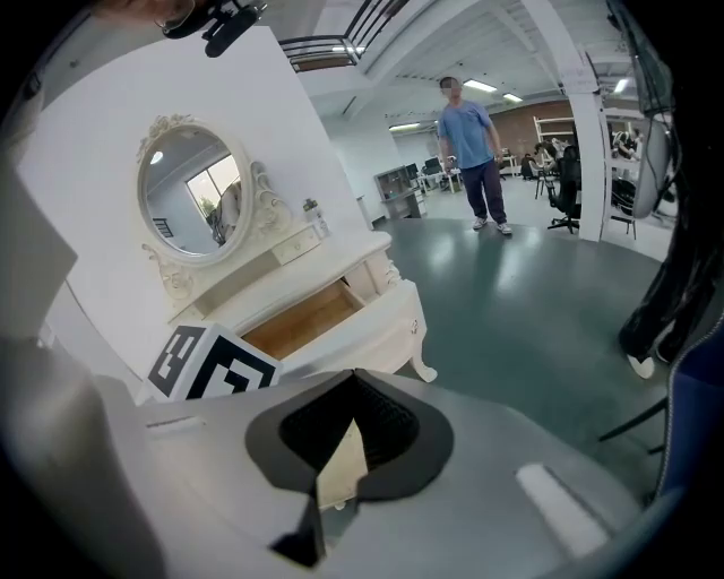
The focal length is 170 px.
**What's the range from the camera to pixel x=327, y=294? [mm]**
Pixel x=327, y=294 lies at roughly 487 mm from the camera.

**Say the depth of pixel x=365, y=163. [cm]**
Pixel x=365, y=163 lies at roughly 327.8 cm from the camera.

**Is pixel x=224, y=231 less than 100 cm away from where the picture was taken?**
yes

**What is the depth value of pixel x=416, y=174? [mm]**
Pixel x=416, y=174 has a depth from the camera of 4719 mm.

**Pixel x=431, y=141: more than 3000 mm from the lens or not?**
yes

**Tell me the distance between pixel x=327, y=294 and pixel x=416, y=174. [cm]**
Between pixel x=327, y=294 and pixel x=416, y=174, the distance is 585.4 cm.

